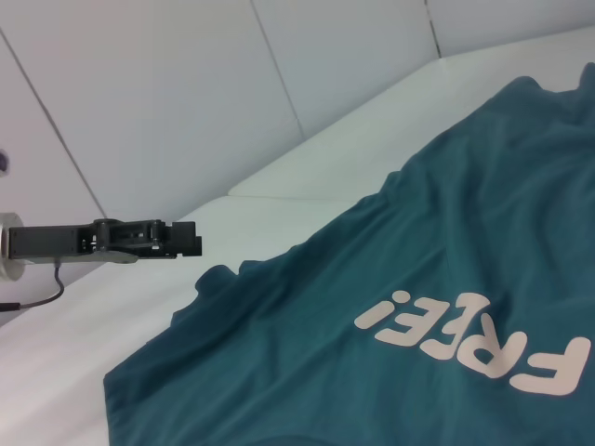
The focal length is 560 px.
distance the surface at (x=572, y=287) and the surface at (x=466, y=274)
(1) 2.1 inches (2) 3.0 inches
2
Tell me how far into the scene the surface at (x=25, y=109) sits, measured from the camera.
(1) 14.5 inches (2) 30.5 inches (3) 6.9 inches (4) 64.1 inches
2
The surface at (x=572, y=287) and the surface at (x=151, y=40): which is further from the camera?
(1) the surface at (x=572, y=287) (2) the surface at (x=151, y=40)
2
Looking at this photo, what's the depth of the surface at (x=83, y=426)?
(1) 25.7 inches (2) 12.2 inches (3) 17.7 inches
3
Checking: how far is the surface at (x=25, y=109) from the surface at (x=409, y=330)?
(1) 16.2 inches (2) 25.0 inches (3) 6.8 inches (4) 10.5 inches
2
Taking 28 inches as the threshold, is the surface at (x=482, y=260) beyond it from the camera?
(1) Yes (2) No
2
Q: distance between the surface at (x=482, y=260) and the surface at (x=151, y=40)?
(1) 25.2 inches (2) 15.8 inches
1
